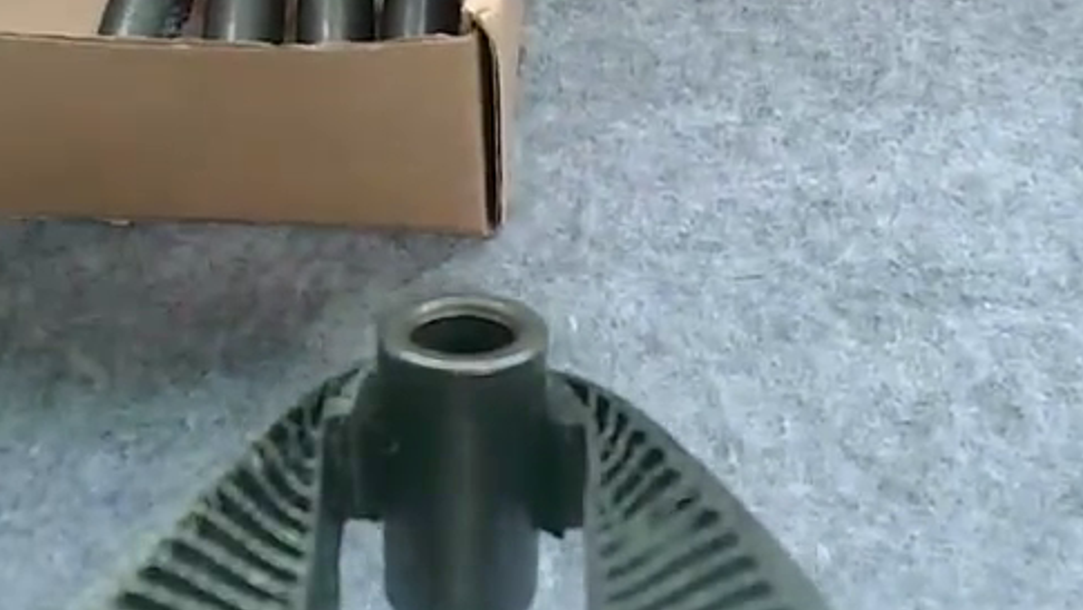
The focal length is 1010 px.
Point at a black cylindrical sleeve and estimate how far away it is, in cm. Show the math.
Location: (456, 488)
Edge pixels: (387, 465), (537, 465)
Size in the image = 537 - 387 = 150 px
Real size: about 1.7 cm
Depth = focal length * real size / size in the image = 1010 * 1.7 / 150 = 11.4 cm
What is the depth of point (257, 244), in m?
0.211
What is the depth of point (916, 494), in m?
0.184
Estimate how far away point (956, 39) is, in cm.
24.7
